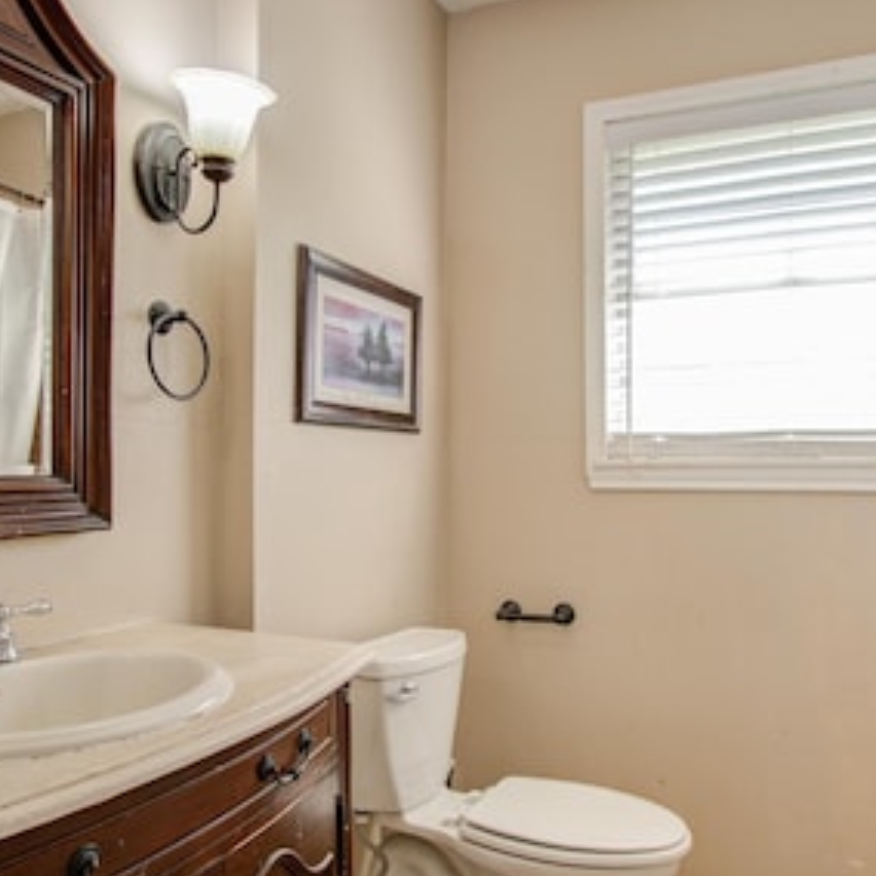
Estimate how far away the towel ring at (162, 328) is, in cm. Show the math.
Endpoints: (179, 307), (179, 402)
Physical span ≈ 17.3 cm
Apparent span = 402 − 307 = 95 px
Focal length ≈ 890 px
Distance from the camera = focal length × physical span / apparent span = 890 × 17.3 / 95 = 162.1 cm
